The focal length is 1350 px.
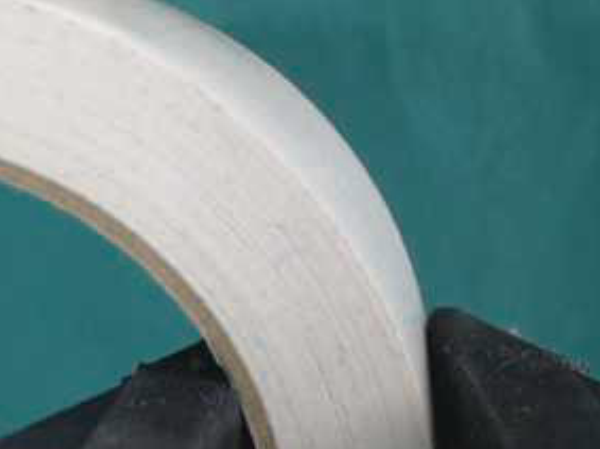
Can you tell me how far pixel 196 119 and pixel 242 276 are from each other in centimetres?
1.5

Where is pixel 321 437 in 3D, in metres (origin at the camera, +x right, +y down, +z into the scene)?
(0.002, 0.020, 0.125)

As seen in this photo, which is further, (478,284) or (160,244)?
(478,284)

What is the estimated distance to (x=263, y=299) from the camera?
0.397ft

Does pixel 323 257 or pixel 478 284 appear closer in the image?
pixel 323 257

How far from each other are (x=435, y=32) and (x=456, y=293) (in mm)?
63

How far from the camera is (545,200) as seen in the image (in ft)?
1.062

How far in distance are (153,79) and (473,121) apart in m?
0.216

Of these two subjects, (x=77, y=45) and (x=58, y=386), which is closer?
(x=77, y=45)

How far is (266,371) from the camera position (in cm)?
12.3

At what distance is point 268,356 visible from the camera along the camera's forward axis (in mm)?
123

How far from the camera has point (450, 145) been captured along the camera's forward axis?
12.69 inches

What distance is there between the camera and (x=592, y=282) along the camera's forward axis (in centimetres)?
32.3

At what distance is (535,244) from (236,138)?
0.215m

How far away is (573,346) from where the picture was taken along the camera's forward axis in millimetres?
322

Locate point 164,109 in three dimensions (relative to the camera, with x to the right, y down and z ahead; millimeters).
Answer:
(-12, -10, 116)

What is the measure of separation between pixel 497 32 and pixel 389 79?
0.095 ft

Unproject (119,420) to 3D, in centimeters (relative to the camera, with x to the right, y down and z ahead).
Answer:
(-1.5, 1.6, 11.2)

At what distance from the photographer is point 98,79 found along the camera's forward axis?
0.379 feet

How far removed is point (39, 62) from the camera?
4.52 inches
